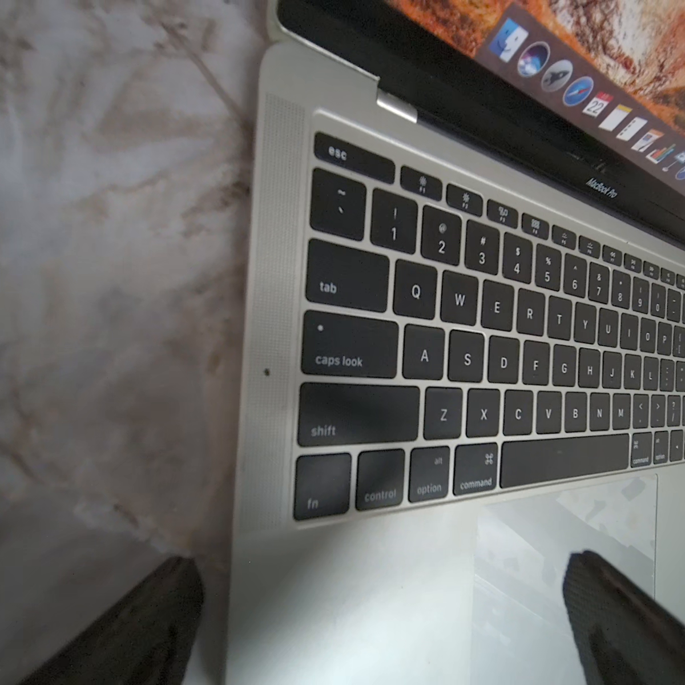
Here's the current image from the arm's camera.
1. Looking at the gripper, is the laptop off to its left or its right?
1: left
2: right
2
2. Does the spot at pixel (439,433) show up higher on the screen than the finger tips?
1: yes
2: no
1
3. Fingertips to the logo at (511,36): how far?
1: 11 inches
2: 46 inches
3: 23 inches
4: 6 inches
4
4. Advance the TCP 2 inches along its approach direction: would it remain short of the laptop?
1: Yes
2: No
1
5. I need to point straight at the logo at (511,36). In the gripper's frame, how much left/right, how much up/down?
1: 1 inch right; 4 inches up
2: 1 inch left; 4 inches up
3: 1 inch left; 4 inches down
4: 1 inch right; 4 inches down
1
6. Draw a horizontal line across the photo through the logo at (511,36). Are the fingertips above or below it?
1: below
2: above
1
